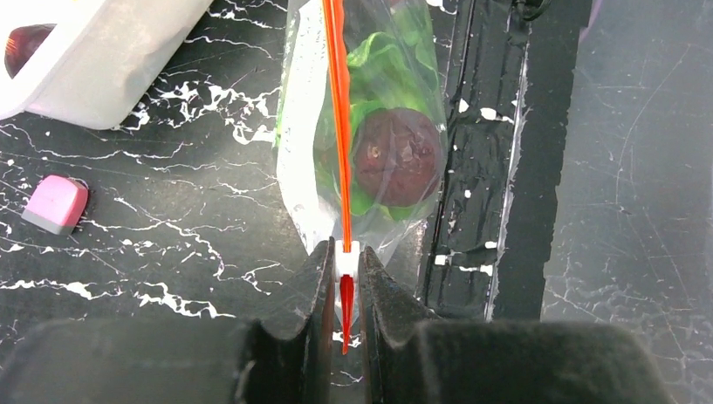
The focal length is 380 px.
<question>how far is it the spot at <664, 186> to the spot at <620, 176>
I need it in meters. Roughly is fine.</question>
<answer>~0.05 m</answer>
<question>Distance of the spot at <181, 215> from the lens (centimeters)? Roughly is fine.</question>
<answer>~39 cm</answer>
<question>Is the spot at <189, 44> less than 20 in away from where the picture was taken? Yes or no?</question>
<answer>Yes</answer>
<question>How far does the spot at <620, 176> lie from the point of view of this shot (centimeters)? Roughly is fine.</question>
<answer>~40 cm</answer>
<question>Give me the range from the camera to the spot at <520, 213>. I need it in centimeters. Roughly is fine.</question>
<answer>~39 cm</answer>
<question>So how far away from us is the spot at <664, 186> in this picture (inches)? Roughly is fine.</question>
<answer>~16 in</answer>
